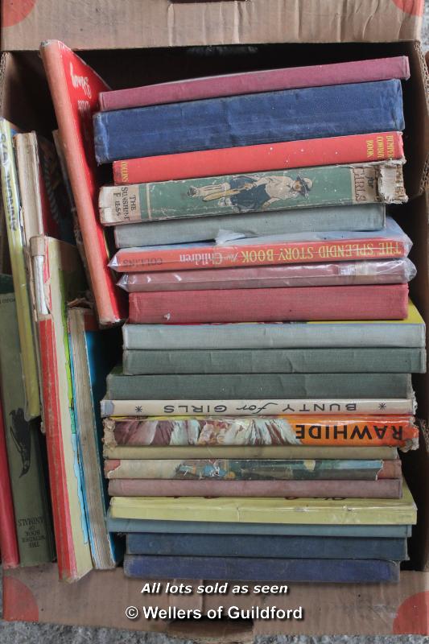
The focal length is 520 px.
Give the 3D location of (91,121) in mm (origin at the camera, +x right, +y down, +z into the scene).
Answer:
(-160, -260, 680)

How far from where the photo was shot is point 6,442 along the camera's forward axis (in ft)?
2.39

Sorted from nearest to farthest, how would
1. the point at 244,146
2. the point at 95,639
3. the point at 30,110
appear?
the point at 244,146, the point at 30,110, the point at 95,639

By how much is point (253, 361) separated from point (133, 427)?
18 centimetres

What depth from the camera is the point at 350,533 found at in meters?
0.67

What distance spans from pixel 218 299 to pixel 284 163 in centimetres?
18

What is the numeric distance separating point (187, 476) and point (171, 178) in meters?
0.38

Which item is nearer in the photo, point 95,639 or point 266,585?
point 266,585

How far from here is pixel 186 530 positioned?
0.70 metres

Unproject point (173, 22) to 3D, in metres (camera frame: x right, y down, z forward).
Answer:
(-0.05, -0.37, 0.64)

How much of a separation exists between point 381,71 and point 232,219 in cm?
24

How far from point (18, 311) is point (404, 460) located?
0.62m

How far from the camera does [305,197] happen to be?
610 millimetres

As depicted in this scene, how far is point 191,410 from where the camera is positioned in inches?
26.1

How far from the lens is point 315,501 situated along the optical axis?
67 centimetres

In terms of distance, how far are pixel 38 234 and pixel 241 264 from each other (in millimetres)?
267

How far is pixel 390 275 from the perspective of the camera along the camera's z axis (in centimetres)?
62

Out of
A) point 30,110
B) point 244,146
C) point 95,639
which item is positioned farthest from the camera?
point 95,639

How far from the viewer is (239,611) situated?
0.69 meters

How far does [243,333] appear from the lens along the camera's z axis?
25.4 inches

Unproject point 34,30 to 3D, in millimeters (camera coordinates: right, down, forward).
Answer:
(-226, -365, 655)

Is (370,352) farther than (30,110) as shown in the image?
No
